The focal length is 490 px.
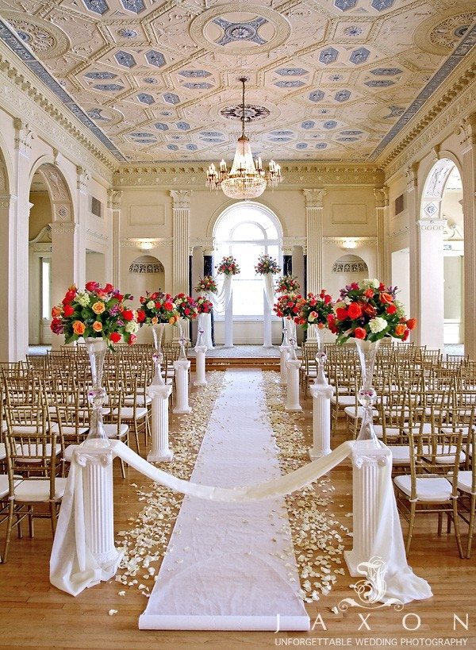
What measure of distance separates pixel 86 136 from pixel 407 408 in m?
11.6

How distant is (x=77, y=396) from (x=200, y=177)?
1321 cm

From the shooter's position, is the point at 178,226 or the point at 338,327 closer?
the point at 338,327

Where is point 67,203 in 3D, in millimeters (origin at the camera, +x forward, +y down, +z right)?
(13344, -3302, -4651)

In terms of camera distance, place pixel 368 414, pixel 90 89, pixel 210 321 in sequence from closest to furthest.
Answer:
pixel 368 414 → pixel 90 89 → pixel 210 321

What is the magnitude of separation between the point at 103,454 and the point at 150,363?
21.0 ft

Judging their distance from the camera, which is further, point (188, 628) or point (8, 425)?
point (8, 425)

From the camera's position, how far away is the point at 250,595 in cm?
301

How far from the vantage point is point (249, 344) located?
61.3 ft

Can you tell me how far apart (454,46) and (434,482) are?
26.7ft

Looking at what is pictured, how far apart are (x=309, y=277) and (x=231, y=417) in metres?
9.73

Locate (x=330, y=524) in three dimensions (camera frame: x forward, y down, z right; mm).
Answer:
(4055, 1646, 764)

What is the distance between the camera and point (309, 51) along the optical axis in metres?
8.92

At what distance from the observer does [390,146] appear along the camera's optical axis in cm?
1475

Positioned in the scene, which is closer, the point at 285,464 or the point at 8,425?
the point at 8,425

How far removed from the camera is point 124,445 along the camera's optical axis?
3.41 metres

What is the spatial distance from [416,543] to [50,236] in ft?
58.6

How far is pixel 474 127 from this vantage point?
9.55m

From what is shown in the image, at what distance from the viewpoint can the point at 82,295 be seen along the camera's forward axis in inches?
151

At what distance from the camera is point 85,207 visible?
1410cm

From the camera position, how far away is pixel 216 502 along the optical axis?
4551 mm

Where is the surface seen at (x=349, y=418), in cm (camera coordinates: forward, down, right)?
(678, 129, 154)

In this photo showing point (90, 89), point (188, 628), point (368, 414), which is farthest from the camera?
point (90, 89)
